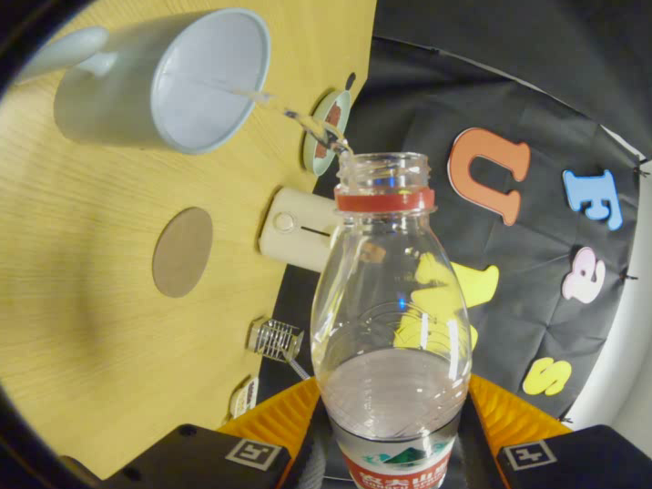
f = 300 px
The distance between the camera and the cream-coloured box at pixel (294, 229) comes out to 18 inches.
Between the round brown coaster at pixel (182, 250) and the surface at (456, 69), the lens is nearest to the round brown coaster at pixel (182, 250).
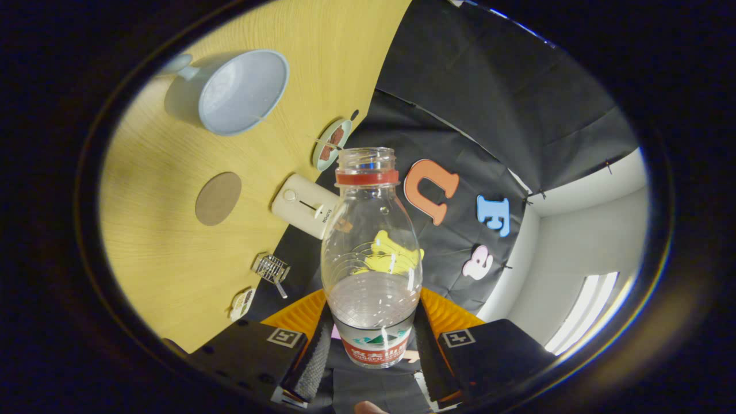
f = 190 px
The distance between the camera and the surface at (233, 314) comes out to 16 inches.
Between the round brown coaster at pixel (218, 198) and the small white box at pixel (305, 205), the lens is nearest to the round brown coaster.
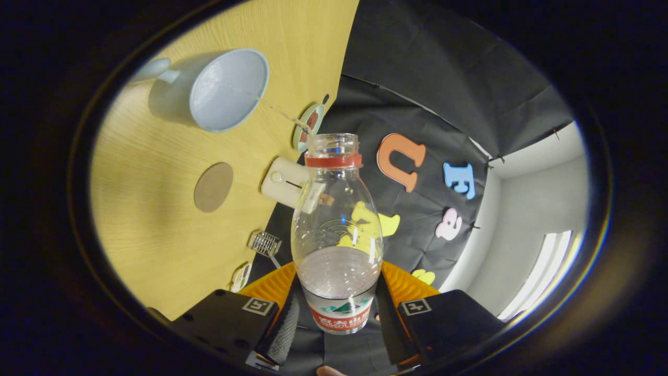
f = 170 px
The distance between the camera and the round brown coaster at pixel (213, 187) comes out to 10 inches.
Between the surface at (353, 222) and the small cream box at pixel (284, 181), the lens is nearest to the surface at (353, 222).
